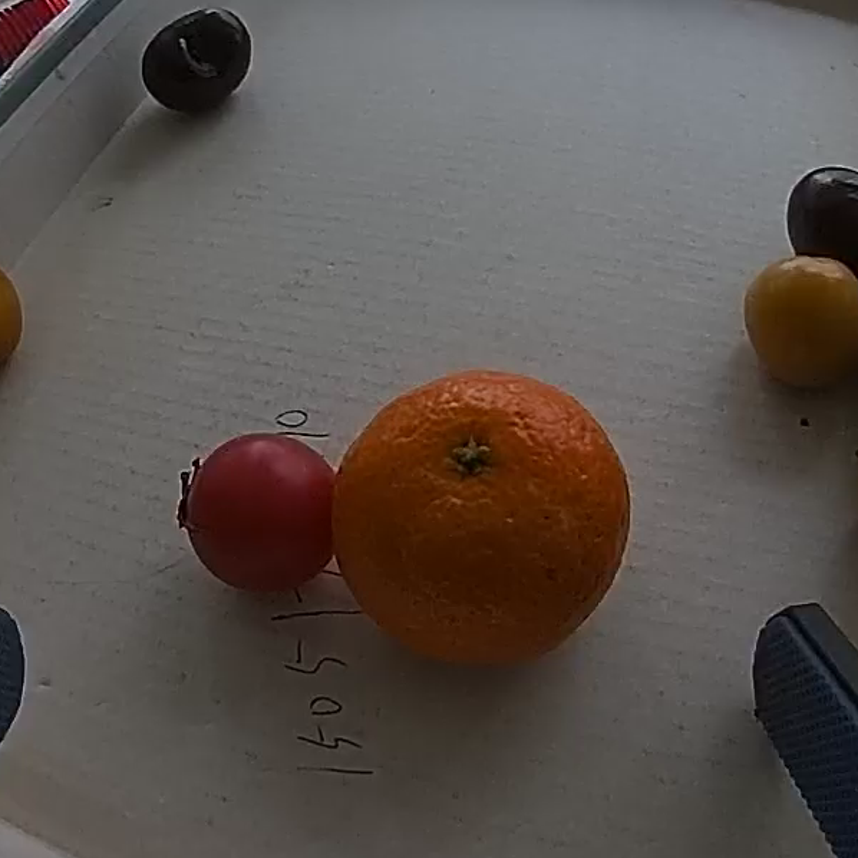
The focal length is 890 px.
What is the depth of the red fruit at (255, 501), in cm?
12.6
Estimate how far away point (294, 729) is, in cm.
11.8
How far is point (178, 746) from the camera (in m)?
0.12
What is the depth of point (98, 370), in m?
0.16
